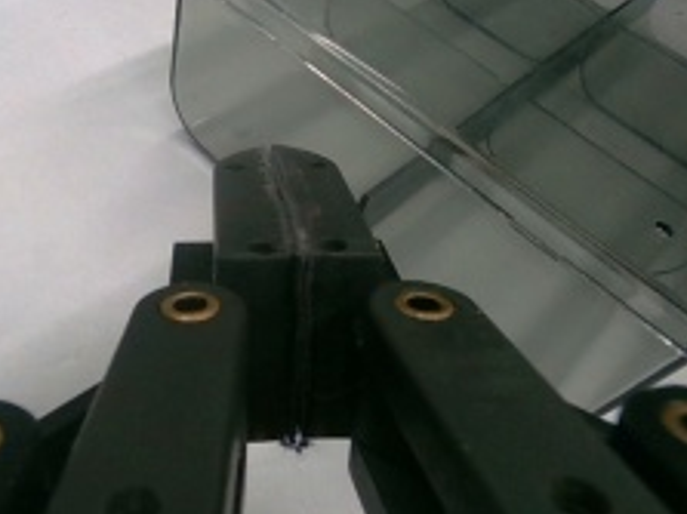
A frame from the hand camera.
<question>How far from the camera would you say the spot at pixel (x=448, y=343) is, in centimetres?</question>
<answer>It's 7.4 centimetres away.</answer>
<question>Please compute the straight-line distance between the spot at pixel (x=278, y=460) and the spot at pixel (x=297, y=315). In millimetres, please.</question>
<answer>roughly 54 millimetres</answer>
